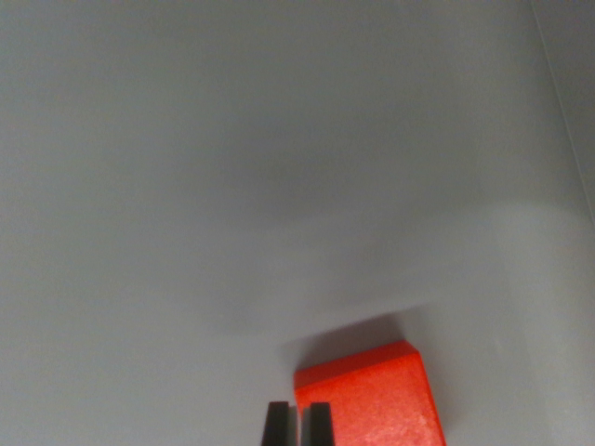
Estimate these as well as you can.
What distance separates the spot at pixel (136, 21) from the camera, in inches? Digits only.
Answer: 7.9
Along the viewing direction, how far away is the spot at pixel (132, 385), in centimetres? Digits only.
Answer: 20.5
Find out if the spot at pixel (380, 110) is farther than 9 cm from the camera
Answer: Yep.
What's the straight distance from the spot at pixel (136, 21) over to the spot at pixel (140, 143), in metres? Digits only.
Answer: 0.042
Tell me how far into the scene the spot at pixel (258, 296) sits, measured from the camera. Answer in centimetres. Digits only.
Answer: 20.6
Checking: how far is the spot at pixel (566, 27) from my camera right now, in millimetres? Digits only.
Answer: 203
